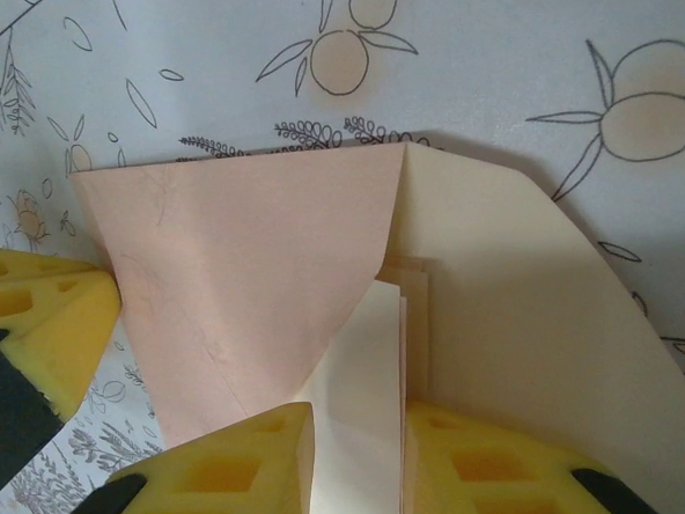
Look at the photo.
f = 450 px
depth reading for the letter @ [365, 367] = 4 inches
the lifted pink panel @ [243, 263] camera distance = 4 inches
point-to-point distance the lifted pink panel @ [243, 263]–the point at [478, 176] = 2 inches
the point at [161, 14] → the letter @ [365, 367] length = 3 inches
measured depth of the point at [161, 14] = 4 inches
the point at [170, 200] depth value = 4 inches
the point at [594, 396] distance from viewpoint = 3 inches
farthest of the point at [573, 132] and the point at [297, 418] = The point at [297, 418]
